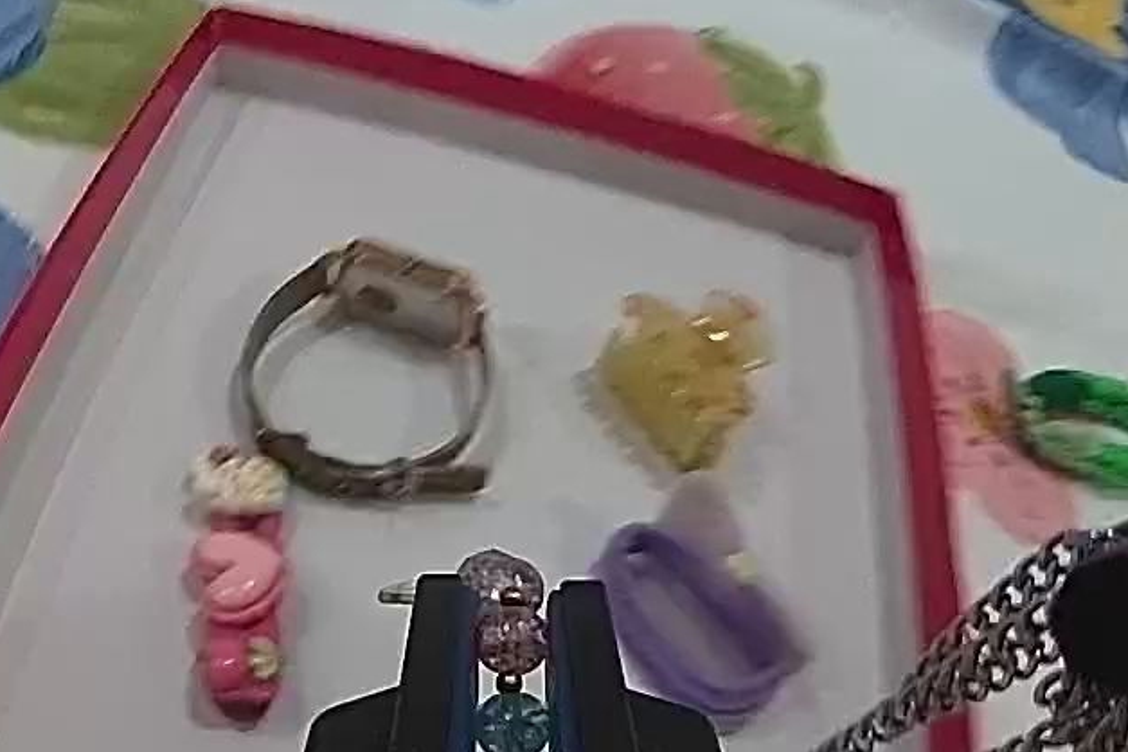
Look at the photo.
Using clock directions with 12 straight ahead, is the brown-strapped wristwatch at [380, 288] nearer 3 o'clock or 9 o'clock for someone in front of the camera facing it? 3 o'clock
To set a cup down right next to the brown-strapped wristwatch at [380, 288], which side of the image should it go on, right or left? left
